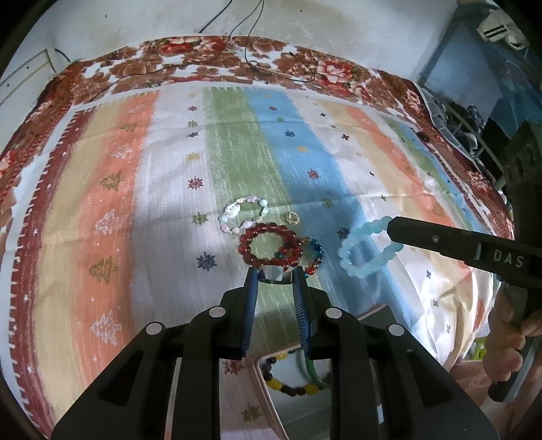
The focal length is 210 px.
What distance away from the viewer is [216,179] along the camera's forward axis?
28.8 cm

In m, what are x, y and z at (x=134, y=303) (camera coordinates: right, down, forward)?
(-0.146, 0.084, 0.170)

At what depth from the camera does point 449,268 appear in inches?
12.05

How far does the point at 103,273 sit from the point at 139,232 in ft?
0.230

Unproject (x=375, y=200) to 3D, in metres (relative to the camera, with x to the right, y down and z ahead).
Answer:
(0.186, -0.044, 0.352)

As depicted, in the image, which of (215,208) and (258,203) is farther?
(258,203)

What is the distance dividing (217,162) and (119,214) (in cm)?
16.7

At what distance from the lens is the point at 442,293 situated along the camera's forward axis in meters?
0.274

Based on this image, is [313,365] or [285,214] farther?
[285,214]

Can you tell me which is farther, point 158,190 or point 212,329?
point 158,190

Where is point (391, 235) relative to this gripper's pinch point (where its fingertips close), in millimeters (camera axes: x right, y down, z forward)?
(85, -26, 4)

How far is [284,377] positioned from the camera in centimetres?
17.3

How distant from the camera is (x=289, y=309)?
0.219 metres

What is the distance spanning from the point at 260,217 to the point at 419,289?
27.7 centimetres

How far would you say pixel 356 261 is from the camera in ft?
0.884

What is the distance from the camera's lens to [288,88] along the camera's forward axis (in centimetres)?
54.1

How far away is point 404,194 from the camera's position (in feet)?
1.293

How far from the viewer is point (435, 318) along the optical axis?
0.796 ft

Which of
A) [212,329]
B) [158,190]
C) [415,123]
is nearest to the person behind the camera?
[212,329]

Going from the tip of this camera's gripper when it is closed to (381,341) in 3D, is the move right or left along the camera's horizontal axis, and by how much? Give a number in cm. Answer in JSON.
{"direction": "right", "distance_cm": 4.1}

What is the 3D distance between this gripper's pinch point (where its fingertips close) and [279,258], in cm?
11.8

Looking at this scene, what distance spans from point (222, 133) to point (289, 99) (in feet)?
0.880

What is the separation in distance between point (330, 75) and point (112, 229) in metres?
0.906

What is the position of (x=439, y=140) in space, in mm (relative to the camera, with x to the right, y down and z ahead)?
(851, -427, 755)

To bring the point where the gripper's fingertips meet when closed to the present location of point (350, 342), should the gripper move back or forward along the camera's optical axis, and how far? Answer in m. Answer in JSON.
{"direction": "back", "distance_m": 0.070}

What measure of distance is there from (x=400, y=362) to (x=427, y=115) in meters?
1.355

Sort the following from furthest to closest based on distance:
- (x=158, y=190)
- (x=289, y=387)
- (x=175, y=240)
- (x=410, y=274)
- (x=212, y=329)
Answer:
(x=410, y=274) > (x=158, y=190) > (x=175, y=240) > (x=289, y=387) > (x=212, y=329)
